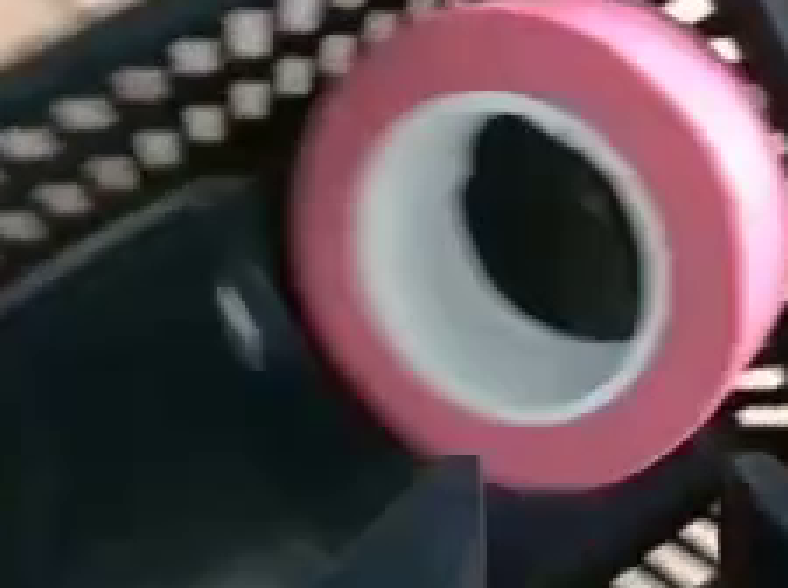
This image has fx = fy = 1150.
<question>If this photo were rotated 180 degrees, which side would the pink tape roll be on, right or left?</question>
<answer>left</answer>
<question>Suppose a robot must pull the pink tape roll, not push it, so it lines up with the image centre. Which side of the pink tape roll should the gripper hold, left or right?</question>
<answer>left</answer>
